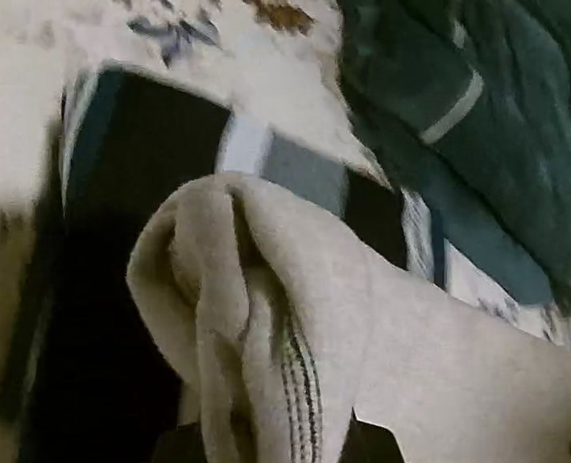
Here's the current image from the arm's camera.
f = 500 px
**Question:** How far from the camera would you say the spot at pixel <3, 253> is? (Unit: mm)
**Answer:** 296 mm.

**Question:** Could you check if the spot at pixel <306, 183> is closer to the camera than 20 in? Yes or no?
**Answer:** Yes.

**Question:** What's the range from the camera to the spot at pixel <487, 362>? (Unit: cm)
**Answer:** 17.8 cm.

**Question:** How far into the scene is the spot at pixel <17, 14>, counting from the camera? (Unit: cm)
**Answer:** 35.9 cm.

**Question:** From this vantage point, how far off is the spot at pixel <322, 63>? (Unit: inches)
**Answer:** 25.0 in.

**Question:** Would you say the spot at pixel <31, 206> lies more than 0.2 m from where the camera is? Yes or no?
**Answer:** Yes.

